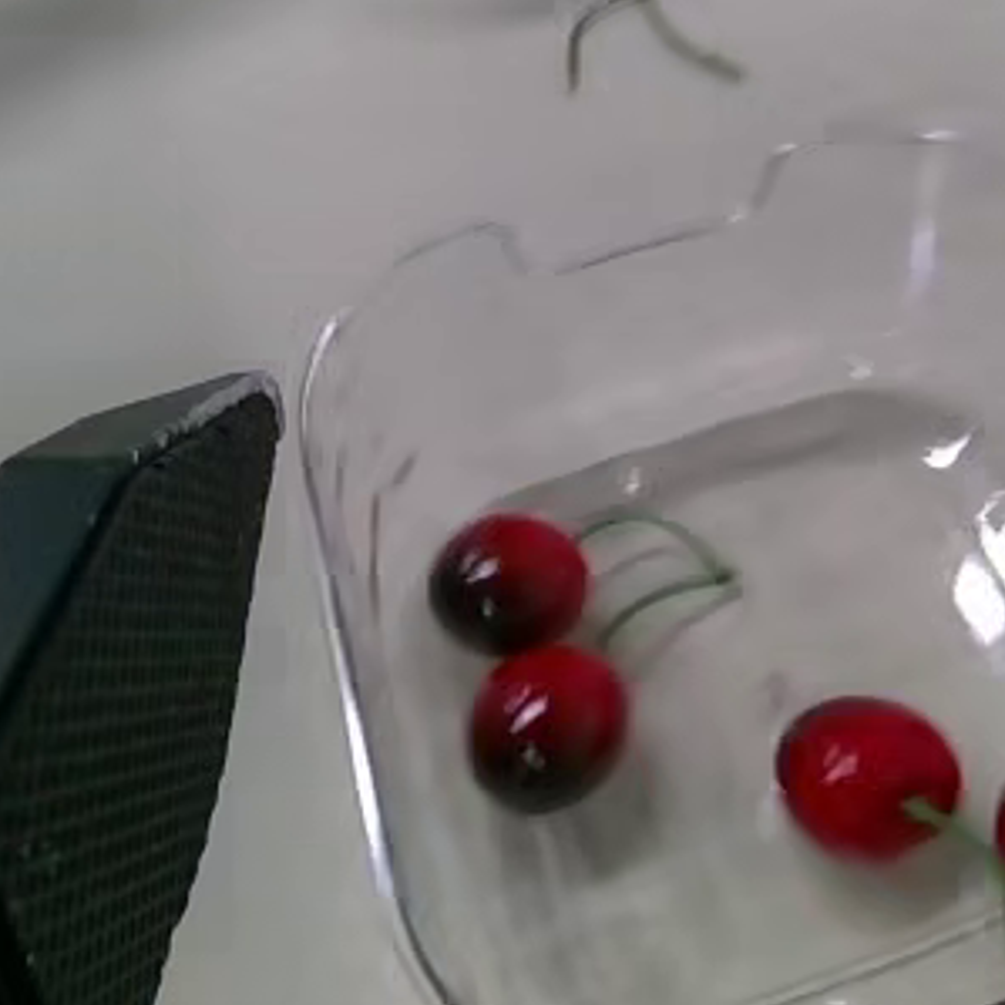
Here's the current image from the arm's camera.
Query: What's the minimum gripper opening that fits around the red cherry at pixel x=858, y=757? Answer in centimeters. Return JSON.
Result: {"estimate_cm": 3.0}
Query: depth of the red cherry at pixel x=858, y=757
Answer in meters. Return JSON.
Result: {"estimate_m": 0.230}
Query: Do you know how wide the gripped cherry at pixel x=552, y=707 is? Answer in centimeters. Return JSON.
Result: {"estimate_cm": 2.8}
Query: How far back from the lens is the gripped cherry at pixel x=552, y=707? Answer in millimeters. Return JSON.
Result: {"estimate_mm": 237}
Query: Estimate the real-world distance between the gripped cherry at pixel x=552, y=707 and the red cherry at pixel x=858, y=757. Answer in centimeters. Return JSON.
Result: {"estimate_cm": 5.5}
